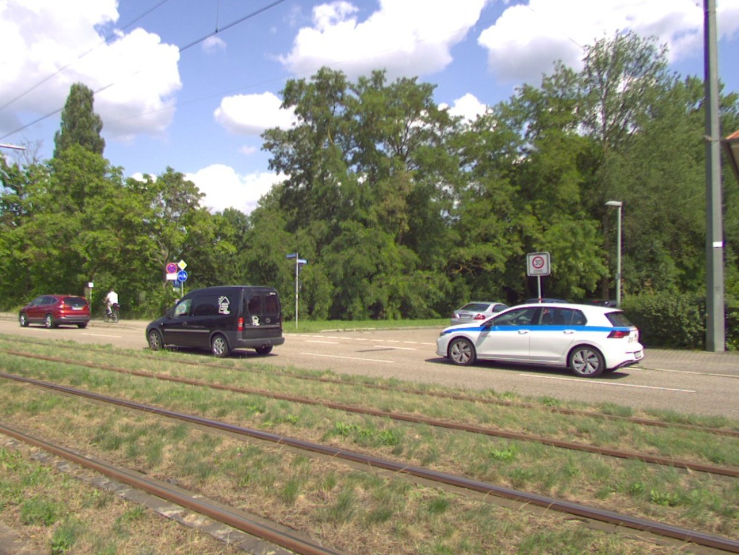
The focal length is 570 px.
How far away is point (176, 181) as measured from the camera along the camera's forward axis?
35.4 metres

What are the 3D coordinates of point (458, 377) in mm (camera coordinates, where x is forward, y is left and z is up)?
(10893, -1600, -1792)

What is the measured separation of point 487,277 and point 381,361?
119 feet

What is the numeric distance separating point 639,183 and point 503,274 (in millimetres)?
11479

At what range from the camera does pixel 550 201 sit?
45257mm

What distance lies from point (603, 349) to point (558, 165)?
37.1 metres

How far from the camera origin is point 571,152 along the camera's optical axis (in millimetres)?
44047

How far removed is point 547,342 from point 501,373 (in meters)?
1.53

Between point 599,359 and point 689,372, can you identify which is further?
point 689,372

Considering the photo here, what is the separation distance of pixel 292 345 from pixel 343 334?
10.7 meters

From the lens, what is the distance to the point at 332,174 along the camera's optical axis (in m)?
35.9

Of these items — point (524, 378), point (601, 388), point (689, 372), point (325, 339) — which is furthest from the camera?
point (325, 339)

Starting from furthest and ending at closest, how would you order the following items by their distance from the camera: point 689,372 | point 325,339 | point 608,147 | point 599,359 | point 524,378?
1. point 608,147
2. point 325,339
3. point 689,372
4. point 599,359
5. point 524,378

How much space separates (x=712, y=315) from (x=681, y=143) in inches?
1365

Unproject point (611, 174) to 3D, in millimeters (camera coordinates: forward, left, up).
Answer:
(41167, -16114, 6738)

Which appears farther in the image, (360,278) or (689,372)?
(360,278)

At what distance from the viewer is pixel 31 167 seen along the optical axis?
46.4 meters

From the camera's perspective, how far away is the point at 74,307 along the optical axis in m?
24.7

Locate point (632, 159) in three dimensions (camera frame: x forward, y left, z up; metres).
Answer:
(48.45, -20.55, 9.10)

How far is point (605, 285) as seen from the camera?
4853 centimetres

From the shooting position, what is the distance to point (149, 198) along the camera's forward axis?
33.9m

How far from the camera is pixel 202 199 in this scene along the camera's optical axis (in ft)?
110

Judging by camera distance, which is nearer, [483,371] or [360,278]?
[483,371]
